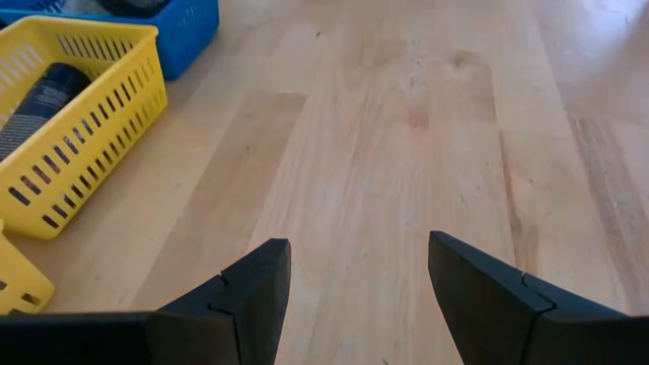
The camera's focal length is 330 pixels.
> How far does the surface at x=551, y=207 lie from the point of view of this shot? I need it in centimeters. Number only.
17.9
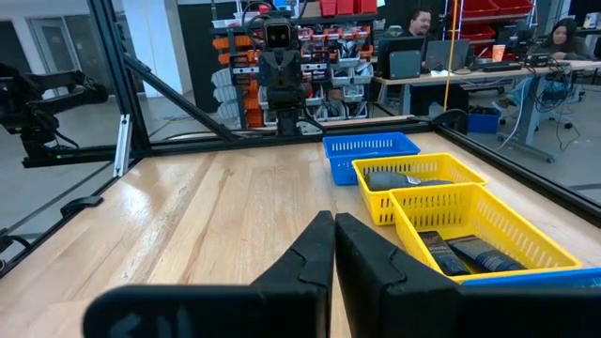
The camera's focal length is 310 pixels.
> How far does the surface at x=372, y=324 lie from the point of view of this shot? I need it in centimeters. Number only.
6.6
